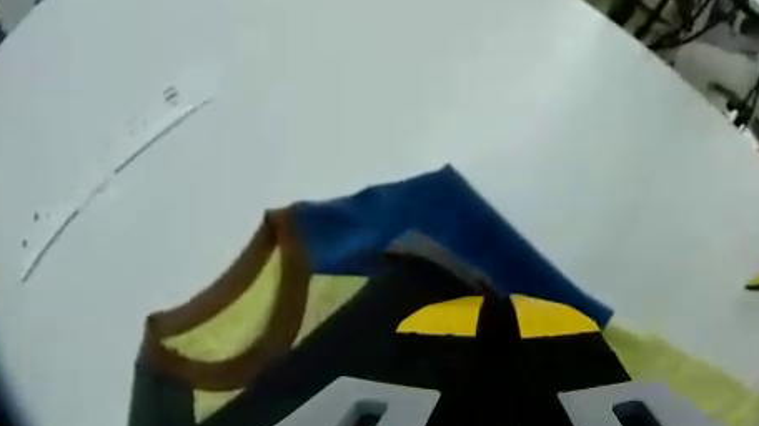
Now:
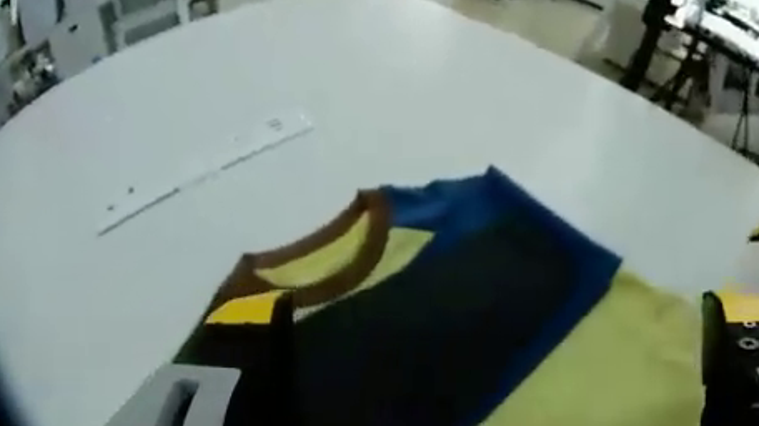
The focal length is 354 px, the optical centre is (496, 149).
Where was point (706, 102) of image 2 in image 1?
[686, 26]
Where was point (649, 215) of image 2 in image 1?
[642, 227]
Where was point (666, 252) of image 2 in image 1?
[656, 281]
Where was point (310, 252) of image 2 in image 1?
[220, 309]
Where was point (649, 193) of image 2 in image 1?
[644, 193]
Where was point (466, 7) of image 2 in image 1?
out of view
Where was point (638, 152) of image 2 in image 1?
[634, 127]
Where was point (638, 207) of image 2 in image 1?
[630, 215]
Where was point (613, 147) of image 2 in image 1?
[605, 119]
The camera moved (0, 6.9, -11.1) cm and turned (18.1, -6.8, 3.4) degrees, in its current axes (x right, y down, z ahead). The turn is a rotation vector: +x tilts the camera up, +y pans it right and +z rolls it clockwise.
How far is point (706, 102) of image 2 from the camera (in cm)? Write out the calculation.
Same point in image 1: (686, 26)
Lens distortion: too large to triangulate
Estimated depth ~ 170.2 cm
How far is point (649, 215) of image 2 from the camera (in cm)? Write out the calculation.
Same point in image 1: (642, 227)
Lens distortion: too large to triangulate
Estimated depth ~ 33.6 cm
